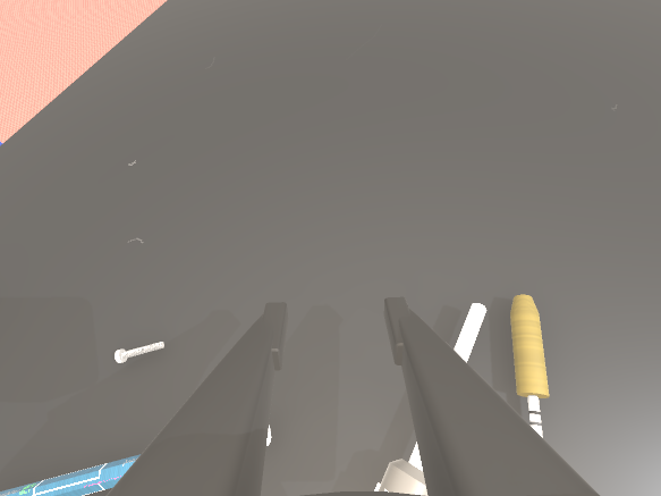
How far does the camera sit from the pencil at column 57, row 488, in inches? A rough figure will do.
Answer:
5 inches.
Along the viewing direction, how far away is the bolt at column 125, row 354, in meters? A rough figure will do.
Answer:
0.15 meters.
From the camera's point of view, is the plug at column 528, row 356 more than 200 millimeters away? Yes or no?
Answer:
No.
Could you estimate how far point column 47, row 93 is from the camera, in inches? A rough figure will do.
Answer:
70 inches.
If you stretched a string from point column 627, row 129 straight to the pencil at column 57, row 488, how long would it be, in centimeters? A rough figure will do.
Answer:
30 centimeters.
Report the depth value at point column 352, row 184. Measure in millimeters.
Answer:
191 millimeters.
